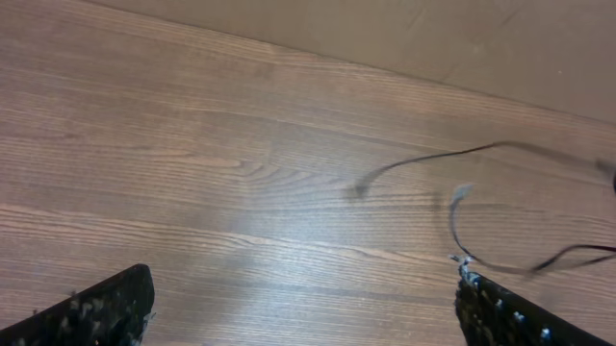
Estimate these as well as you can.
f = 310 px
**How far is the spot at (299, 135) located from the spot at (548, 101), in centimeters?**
60.1

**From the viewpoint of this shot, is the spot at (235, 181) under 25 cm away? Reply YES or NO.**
NO

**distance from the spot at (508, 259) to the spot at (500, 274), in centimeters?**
3.7

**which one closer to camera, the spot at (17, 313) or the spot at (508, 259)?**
spot at (17, 313)

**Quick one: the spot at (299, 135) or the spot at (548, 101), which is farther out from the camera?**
spot at (548, 101)

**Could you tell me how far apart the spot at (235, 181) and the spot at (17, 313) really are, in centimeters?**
33.8

